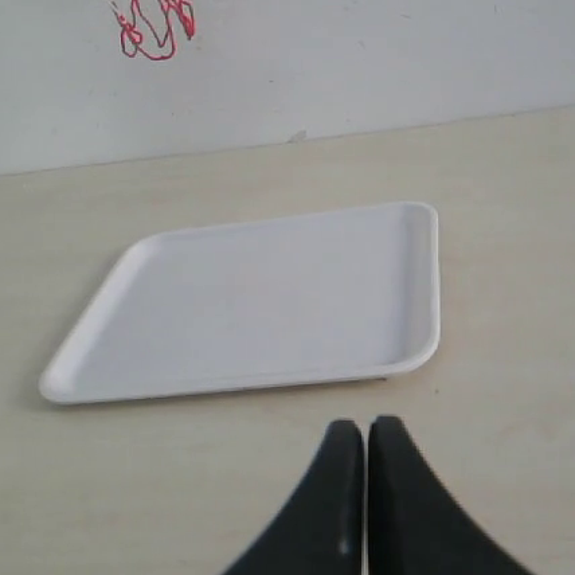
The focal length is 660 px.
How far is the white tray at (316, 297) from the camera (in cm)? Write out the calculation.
Real span ~ 26.3 cm
Opposite edges: (80, 319), (438, 285)
Span in pixels = sqrt((438 - 80)**2 + (319 - 285)**2) = 360 px
Depth = focal length * real span / span in pixels = 660 * 26.3 / 360 = 48.2 cm
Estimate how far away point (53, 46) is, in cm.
68.0
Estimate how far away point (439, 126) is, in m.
0.668
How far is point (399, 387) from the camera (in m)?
0.380
